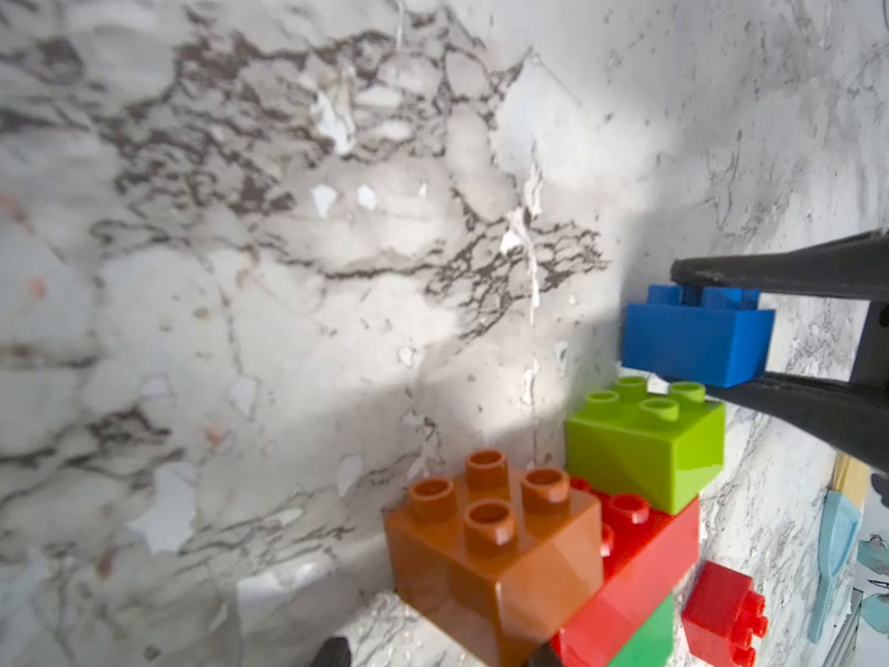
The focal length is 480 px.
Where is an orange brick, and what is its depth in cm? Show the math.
Location: (492, 537)
Opposite edges: (436, 624), (559, 469)
Span in the image = √((559 - 436)² + (624 - 469)²) = 198 px
True span ≈ 3.6 cm
Depth = focal length · true span / span in the image = 480 · 3.6 / 198 = 8.7 cm
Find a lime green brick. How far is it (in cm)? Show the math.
Location: (644, 442)
Opposite edges: (566, 433), (723, 453)
Span in the image = √((723 - 566)² + (453 - 433)²) = 158 px
True span ≈ 4.1 cm
Depth = focal length · true span / span in the image = 480 · 4.1 / 158 = 12.5 cm
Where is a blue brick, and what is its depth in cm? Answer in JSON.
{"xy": [697, 334], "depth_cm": 13.5}
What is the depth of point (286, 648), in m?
0.092
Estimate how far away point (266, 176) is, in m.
0.080
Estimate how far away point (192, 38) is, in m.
0.071
